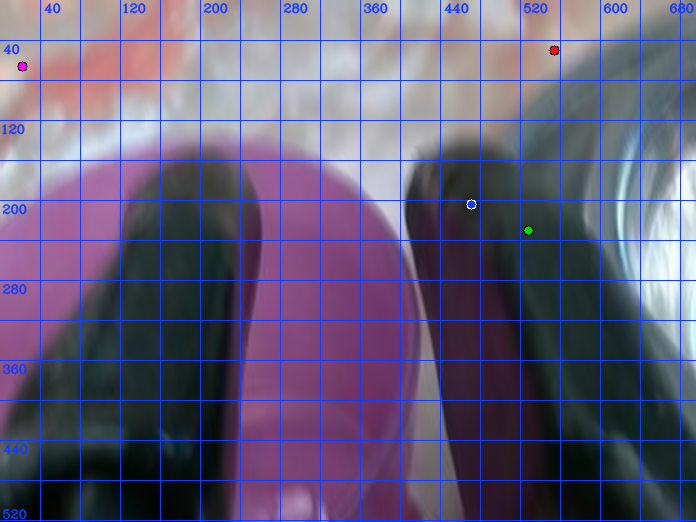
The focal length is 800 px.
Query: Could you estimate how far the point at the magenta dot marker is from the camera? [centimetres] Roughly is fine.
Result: Roughly 29 cm.
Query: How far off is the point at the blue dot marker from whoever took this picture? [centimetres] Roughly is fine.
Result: Roughly 8 cm.
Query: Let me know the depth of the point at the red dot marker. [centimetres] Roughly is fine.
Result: Roughly 24 cm.
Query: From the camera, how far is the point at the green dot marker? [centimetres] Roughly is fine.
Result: Roughly 7 cm.
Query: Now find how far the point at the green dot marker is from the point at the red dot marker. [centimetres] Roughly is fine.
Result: Roughly 18 cm.
